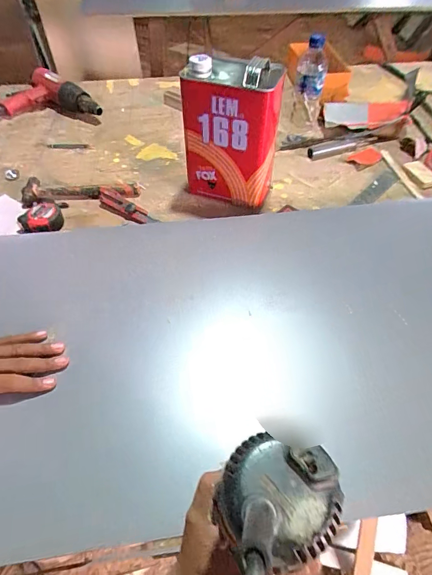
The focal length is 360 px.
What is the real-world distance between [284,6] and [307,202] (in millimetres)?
1853

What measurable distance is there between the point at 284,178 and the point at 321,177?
9.0cm

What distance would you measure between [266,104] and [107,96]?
75.1cm

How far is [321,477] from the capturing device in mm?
216

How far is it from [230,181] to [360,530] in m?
1.089

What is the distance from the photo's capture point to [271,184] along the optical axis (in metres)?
0.809

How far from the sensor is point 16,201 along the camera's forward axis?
778mm

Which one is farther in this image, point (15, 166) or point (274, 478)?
point (15, 166)

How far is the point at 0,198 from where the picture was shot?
0.784 m

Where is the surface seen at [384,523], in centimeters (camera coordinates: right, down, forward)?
(51.6, 72.5, 111.3)

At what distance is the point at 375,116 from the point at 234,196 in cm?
49.4

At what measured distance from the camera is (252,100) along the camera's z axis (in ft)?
1.950

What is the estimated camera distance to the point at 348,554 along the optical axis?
1.066 meters

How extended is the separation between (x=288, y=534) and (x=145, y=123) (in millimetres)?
1066

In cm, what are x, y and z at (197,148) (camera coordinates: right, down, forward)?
(-3.5, -26.8, 70.0)

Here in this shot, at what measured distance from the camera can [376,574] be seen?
1.050 metres

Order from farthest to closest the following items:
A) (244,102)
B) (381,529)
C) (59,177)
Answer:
(381,529) > (59,177) > (244,102)

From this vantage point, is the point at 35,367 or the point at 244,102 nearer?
the point at 35,367

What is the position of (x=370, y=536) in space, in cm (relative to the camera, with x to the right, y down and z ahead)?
(46.5, 75.0, 109.4)

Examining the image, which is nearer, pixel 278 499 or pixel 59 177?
pixel 278 499

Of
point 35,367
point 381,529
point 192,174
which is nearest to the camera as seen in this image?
point 35,367

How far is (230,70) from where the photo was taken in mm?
624

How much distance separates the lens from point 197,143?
27.22 inches
